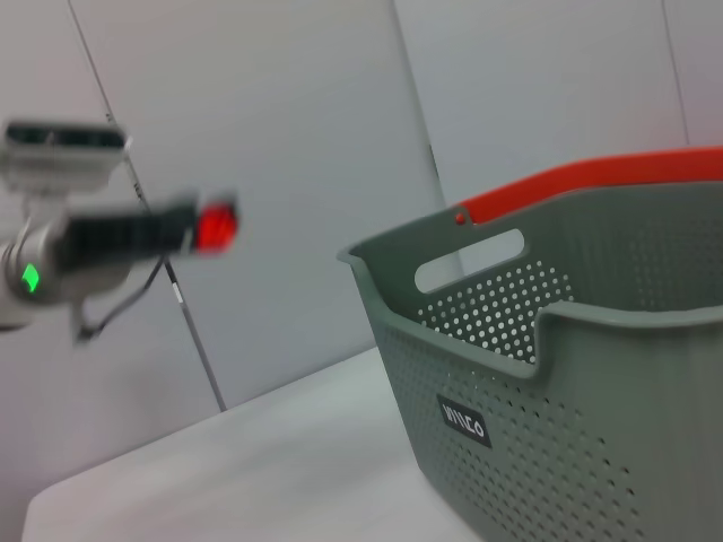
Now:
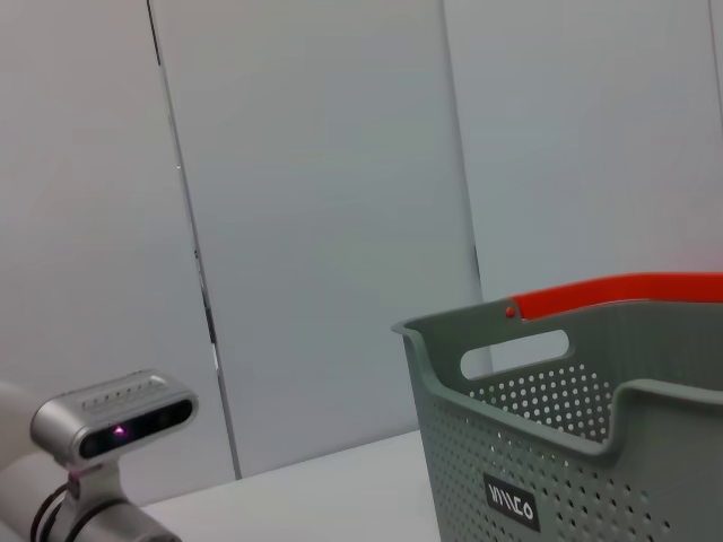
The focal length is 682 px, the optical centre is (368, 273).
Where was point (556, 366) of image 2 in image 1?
[513, 266]
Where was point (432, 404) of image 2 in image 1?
[384, 329]
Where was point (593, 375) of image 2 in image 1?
[551, 270]
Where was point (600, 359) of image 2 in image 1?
[556, 253]
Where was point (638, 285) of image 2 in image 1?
[589, 172]
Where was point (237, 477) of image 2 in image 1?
[221, 408]
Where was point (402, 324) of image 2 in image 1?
[348, 250]
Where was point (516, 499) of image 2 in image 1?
[467, 418]
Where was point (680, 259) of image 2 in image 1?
[630, 139]
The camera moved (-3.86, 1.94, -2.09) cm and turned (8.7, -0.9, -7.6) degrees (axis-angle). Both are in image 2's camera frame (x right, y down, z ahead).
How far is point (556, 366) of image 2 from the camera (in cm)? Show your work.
Match in image 1: (513, 266)
Lens distortion: small
Without the rotation = (513, 266) rotated by (-8.7, 0.9, 7.6) degrees = (519, 390)
Parallax in x = 519 − 556 = -37 px
Pixels from centre = 519 − 368 = 151 px
Depth = (focal length × move right − pixels from centre × move ahead) / parallax = (682 × (-3.86) − 151 × (-2.09)) / (-37) = (-2632.52 − (-315.59)) / (-37) = -2316.93 / (-37) = 62.6 cm
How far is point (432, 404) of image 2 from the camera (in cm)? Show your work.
Match in image 1: (384, 329)
Lens distortion: small
Without the rotation = (384, 329) rotated by (-8.7, 0.9, 7.6) degrees = (381, 438)
Parallax in x = 381 − 432 = -51 px
Pixels from centre = 381 − 368 = 13 px
Depth = (focal length × move right − pixels from centre × move ahead) / parallax = (682 × (-3.86) − 13 × (-2.09)) / (-51) = (-2632.52 − (-27.17)) / (-51) = -2605.35 / (-51) = 51.1 cm
